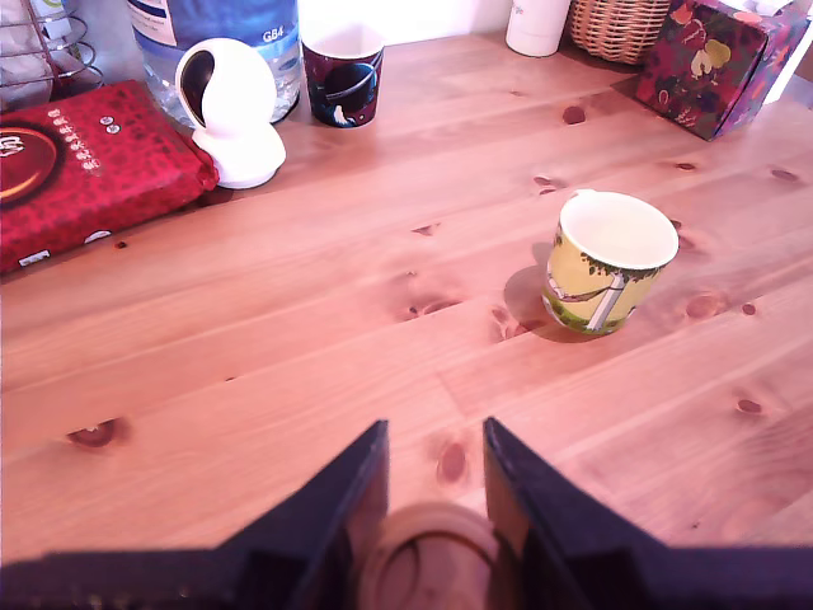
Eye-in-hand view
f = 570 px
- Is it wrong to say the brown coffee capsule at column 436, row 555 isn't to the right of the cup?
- no
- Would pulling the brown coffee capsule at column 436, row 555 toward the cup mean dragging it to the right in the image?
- yes
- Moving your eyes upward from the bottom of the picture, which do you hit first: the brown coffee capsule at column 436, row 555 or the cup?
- the brown coffee capsule
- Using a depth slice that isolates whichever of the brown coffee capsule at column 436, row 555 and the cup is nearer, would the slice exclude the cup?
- yes
